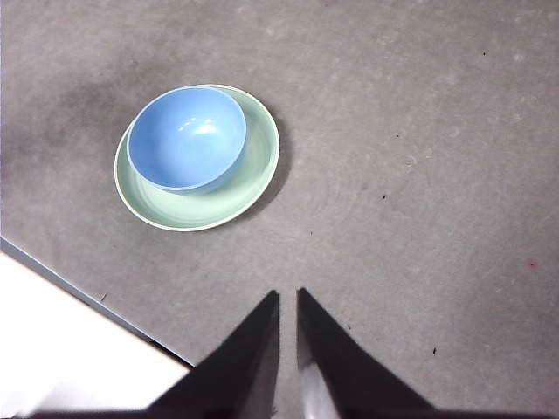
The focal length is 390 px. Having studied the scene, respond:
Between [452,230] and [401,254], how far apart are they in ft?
0.200

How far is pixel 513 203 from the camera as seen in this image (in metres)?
0.424

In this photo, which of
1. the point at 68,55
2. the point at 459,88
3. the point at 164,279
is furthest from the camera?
the point at 68,55

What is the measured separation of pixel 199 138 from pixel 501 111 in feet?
1.198

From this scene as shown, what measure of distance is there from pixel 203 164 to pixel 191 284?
0.145 m

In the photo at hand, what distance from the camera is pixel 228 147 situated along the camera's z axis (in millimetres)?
477

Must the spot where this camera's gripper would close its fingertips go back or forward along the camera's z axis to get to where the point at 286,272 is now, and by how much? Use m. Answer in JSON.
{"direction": "forward", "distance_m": 0.300}

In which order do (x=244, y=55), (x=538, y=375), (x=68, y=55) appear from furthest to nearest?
(x=68, y=55)
(x=244, y=55)
(x=538, y=375)

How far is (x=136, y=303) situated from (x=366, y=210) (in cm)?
27.2

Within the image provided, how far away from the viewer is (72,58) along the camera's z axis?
1.929 ft

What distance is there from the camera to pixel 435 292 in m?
0.398

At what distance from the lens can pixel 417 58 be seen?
0.514 meters

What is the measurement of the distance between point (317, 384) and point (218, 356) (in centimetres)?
2.2

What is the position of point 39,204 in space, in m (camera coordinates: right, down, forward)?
(-0.308, -0.004, 0.495)

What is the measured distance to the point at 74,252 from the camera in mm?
463

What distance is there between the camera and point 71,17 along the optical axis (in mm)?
624

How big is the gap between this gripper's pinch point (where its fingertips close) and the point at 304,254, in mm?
307

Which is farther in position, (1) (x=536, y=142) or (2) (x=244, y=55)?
(2) (x=244, y=55)

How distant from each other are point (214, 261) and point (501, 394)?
30.7 centimetres

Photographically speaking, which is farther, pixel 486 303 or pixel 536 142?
pixel 536 142

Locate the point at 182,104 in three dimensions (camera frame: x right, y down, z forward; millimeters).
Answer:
(-125, -125, 473)

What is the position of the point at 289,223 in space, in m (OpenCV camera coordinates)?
(0.003, 0.018, 0.444)

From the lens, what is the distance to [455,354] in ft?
1.228

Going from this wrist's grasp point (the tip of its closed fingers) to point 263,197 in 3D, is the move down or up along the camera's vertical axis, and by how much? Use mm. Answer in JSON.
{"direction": "up", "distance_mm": 42}

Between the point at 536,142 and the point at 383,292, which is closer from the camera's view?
the point at 383,292

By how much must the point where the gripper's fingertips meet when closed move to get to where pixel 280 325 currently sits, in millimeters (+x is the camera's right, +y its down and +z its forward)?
(-7, 90, 280)

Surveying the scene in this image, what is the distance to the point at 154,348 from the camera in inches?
16.12
